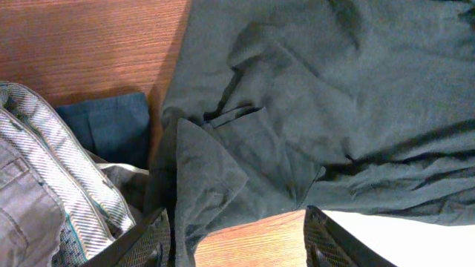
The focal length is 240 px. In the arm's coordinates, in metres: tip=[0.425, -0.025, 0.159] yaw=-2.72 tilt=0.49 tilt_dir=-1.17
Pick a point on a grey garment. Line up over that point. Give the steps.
Grey garment: pixel (32, 211)
Going straight down, the gripper lands at: (235, 172)
Error right in the picture ≈ -0.153 m
Error up in the picture ≈ -0.024 m
Picture right, in the arm's axes = (cos(yaw), sin(yaw)) = (cos(-2.72), sin(-2.72)) = (-0.912, -0.409)
Picture up, in the arm's axes = (-sin(yaw), cos(yaw)) = (0.409, -0.912)
Move = error right × picture right + error up × picture up = -0.153 × (-0.912, -0.409) + (-0.024) × (0.409, -0.912) = (0.130, 0.084) m
New position = tip + move = (0.425, -0.025) + (0.130, 0.084) = (0.555, 0.059) m
Length of the move = √(0.130² + 0.084²) = 0.155 m
Already lined up (within 0.02 m)? 0.155 ≥ 0.02, so no
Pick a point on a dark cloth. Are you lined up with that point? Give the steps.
Dark cloth: pixel (317, 114)
Going straight down, the gripper lands at: (235, 172)
Error right in the picture ≈ 0.087 m
Error up in the picture ≈ 0.062 m
Picture right, in the arm's axes = (cos(yaw), sin(yaw)) = (cos(-2.72), sin(-2.72)) = (-0.912, -0.409)
Picture up, in the arm's axes = (-sin(yaw), cos(yaw)) = (0.409, -0.912)
Move = error right × picture right + error up × picture up = 0.087 × (-0.912, -0.409) + 0.062 × (0.409, -0.912) = (-0.054, -0.092) m
New position = tip + move = (0.425, -0.025) + (-0.054, -0.092) = (0.371, -0.117) m
Length of the move = √((-0.054)² + (-0.092)²) = 0.107 m
Lined up (within 0.02 m)? 0.107 ≥ 0.02, so no
